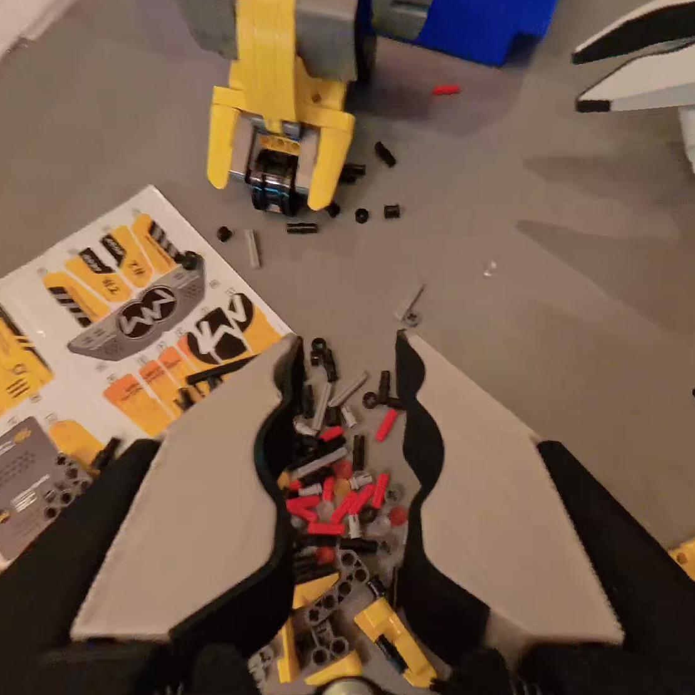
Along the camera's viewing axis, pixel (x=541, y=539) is 7.3 cm out.
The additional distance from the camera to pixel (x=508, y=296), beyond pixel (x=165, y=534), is 19.2 cm.
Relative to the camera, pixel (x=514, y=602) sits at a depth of 6.4 cm.
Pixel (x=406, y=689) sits 19.1 cm from the camera.
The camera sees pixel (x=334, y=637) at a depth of 19.1 cm.
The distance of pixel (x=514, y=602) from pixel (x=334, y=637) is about 15.4 cm.
